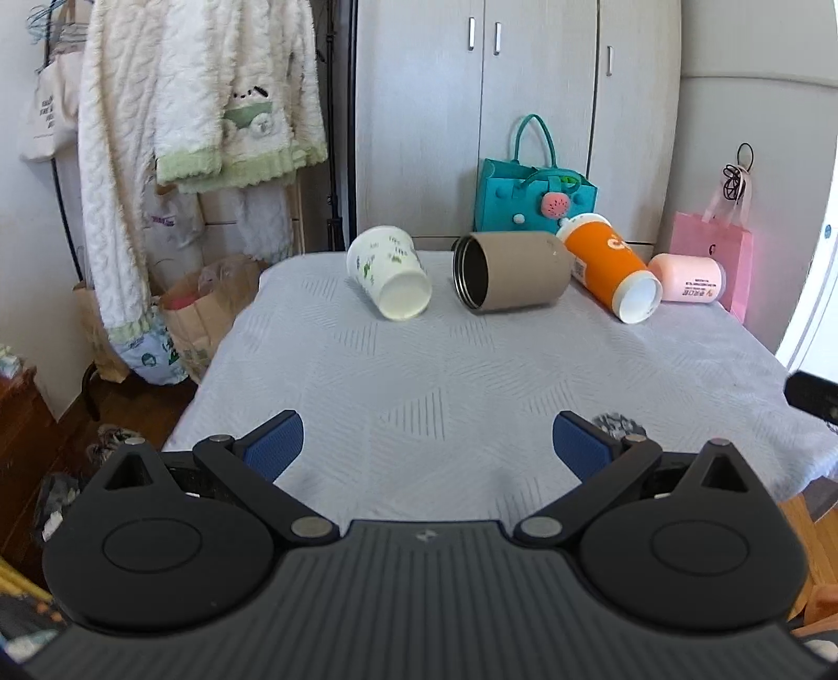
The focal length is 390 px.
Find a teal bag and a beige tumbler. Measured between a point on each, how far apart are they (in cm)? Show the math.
Teal bag: at (510, 190), depth ~ 86.4 cm
Beige tumbler: at (502, 270), depth ~ 34.1 cm
Offset across the image ~ 29.6 cm
Depth offset = 86.4 - 34.1 = 52.3 cm
Total distance = sqrt(offset across the image**2 + depth offset**2) = sqrt(29.6**2 + 52.3**2) = 60.1 cm
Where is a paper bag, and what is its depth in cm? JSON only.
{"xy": [111, 366], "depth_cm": 94.3}
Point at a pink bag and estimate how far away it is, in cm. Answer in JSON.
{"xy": [702, 237], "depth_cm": 88.0}
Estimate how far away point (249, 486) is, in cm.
6.9
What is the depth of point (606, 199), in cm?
110.2
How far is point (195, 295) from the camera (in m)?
0.949
